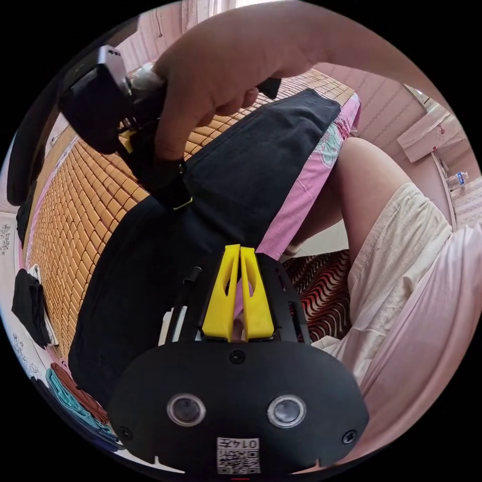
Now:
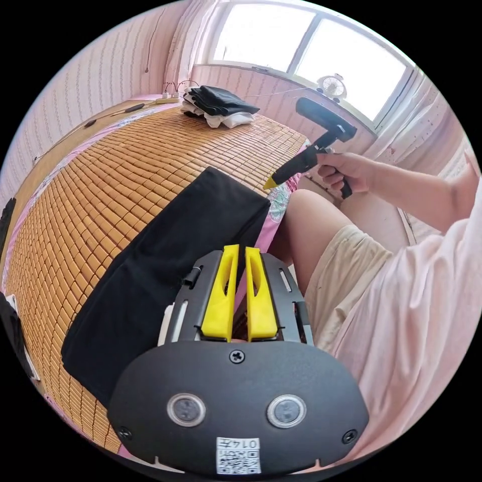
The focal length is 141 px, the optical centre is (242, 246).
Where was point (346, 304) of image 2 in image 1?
[414, 273]
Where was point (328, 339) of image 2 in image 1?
[388, 314]
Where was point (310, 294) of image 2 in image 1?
[364, 256]
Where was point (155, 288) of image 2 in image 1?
[180, 228]
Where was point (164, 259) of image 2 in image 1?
[193, 194]
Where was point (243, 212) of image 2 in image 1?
[292, 146]
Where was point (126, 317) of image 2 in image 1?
[143, 262]
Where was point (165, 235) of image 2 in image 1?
[196, 167]
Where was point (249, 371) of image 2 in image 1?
on the gripper
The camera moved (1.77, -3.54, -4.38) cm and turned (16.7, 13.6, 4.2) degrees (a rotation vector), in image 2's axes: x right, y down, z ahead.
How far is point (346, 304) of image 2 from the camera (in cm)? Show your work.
Match in image 1: (414, 273)
Lens distortion: too large to triangulate
Depth ≈ 15.1 cm
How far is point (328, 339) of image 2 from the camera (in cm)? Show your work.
Match in image 1: (388, 314)
Lens distortion: too large to triangulate
Depth ≈ 14.0 cm
